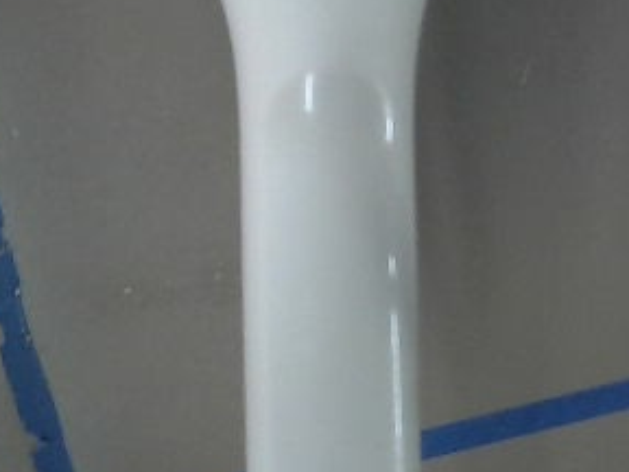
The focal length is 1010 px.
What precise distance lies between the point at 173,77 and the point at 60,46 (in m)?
0.028

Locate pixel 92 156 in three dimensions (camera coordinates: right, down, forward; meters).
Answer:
(-0.054, -0.020, 0.246)

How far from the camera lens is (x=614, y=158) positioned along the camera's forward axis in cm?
27.6

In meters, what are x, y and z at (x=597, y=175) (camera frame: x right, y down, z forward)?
(0.075, -0.016, 0.276)

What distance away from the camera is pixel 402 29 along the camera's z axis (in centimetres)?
14.3

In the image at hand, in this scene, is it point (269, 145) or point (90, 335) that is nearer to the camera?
point (269, 145)

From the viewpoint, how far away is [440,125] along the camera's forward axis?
0.860 feet

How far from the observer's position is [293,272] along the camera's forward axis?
0.446 ft

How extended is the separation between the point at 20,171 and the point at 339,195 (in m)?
0.131

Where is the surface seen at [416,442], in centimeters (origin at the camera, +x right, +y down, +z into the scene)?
(1.4, 2.8, 13.9)

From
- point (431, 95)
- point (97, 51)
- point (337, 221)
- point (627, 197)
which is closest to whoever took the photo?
point (337, 221)

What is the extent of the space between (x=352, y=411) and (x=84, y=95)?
0.443ft

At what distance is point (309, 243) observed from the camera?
13.6 cm

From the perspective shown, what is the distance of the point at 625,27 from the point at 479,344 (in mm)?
92

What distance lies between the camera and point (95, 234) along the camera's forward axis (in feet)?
0.827

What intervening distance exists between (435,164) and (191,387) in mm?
88

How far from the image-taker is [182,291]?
0.262 meters

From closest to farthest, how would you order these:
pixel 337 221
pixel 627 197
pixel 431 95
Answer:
pixel 337 221 < pixel 431 95 < pixel 627 197

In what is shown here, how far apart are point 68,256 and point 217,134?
49 mm

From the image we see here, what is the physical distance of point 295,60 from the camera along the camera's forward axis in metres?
0.139

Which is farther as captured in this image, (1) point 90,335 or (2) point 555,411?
(2) point 555,411

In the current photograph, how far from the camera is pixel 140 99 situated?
0.244 metres

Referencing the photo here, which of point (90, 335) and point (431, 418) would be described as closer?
point (90, 335)
